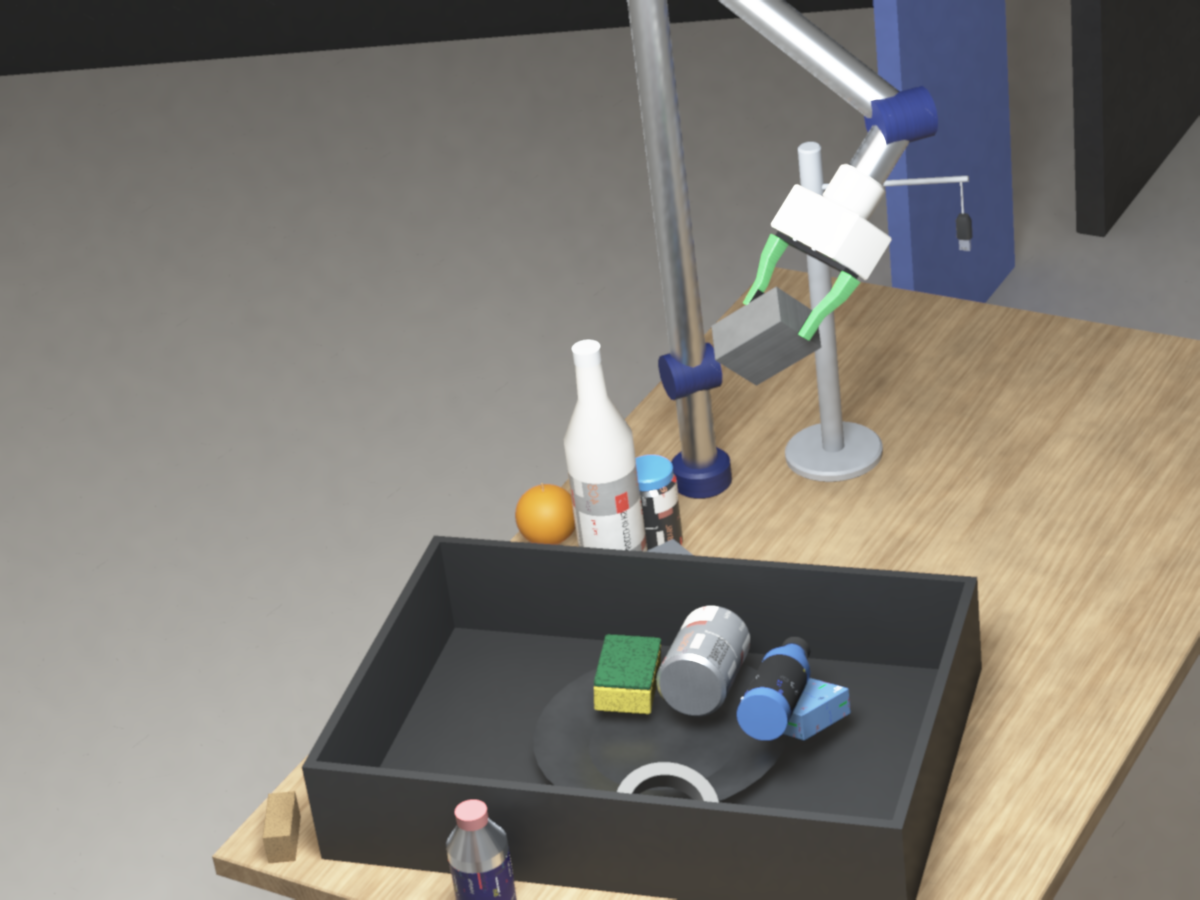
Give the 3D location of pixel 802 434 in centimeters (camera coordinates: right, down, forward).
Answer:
(24.2, -1.9, 338.7)

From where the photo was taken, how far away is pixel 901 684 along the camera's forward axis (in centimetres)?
298.1

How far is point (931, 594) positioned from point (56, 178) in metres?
3.25

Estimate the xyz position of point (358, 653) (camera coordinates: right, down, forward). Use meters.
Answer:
(-0.365, 0.307, 4.278)

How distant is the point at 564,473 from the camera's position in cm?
463.2

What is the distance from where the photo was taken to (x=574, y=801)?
2.71m

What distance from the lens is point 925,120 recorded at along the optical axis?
2.89 m

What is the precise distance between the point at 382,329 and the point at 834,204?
90.58 inches

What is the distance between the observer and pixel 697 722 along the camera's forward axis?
2.96m

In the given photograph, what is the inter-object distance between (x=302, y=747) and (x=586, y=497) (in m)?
1.13

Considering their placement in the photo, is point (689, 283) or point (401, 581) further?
point (401, 581)

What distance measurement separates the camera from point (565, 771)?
2.90 meters

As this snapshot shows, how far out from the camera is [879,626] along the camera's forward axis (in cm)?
298.6

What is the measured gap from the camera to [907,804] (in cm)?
264.0

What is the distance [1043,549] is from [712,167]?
2429 millimetres

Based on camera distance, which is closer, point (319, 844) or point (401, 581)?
point (319, 844)

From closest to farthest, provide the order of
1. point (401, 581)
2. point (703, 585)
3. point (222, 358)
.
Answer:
point (703, 585)
point (401, 581)
point (222, 358)

